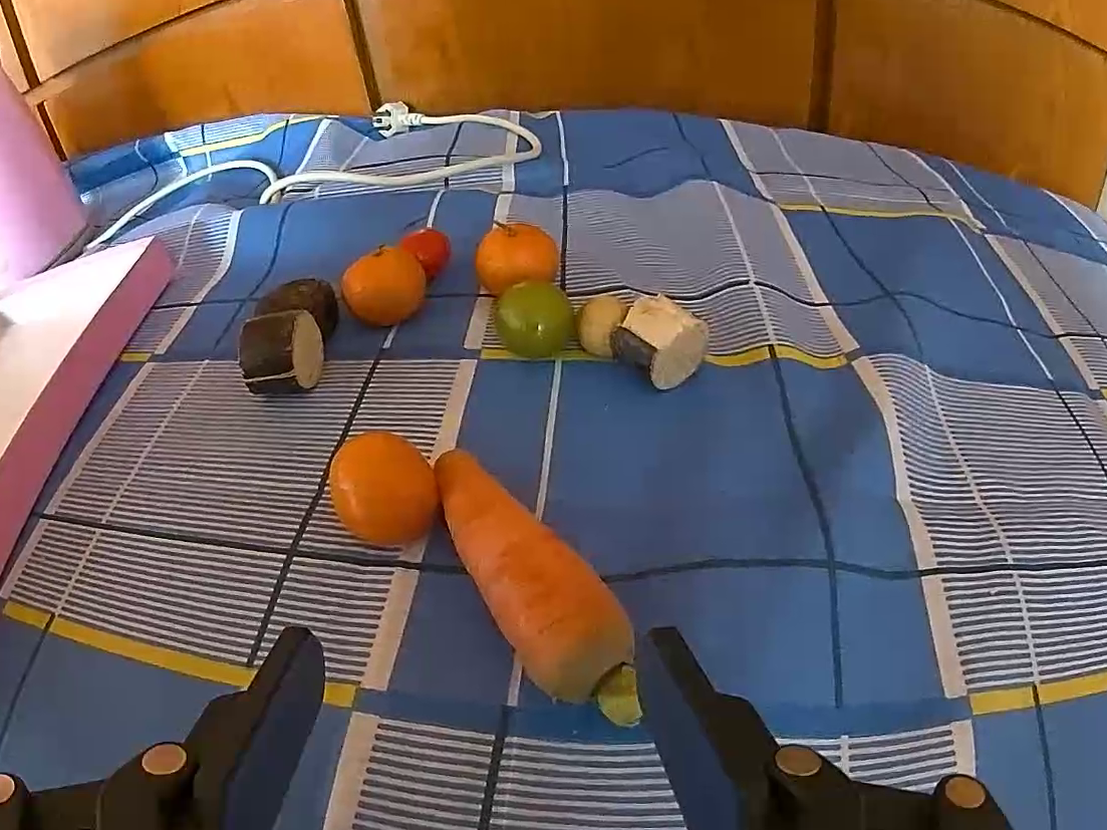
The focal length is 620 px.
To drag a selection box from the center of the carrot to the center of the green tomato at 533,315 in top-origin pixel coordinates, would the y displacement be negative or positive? negative
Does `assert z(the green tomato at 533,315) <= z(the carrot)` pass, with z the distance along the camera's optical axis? no
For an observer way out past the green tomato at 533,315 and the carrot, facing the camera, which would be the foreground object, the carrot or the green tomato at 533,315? the green tomato
